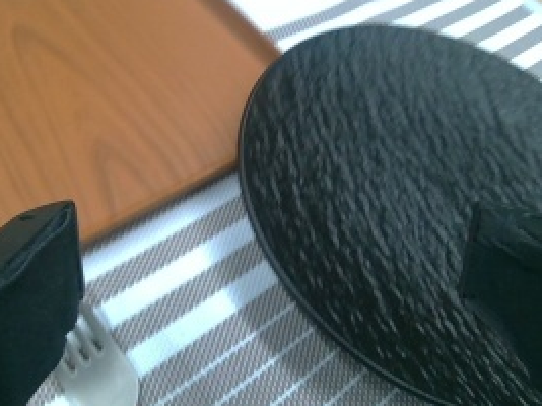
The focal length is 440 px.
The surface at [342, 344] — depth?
approximately 6.4 in
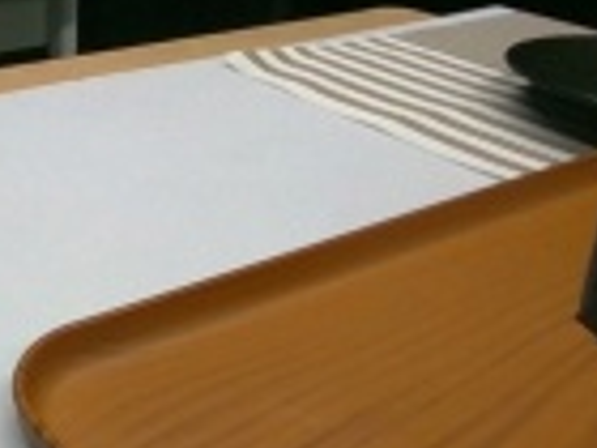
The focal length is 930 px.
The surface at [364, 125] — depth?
approximately 20.5 in
